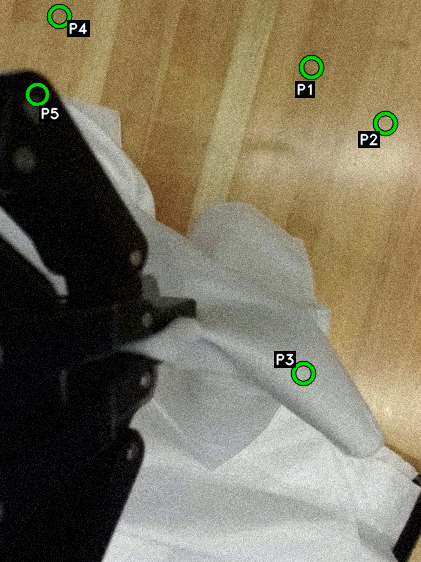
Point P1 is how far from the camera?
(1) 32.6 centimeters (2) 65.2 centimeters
(1) 32.6 centimeters
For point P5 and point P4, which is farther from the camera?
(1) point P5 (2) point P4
(2) point P4
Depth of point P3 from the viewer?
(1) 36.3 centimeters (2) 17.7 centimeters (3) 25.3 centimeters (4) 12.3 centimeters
(2) 17.7 centimeters
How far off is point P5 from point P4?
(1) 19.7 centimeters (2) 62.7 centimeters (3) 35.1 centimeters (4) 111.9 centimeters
(3) 35.1 centimeters
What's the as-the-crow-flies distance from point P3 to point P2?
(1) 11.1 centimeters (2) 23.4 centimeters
(2) 23.4 centimeters
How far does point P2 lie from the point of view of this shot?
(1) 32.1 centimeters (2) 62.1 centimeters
(1) 32.1 centimeters
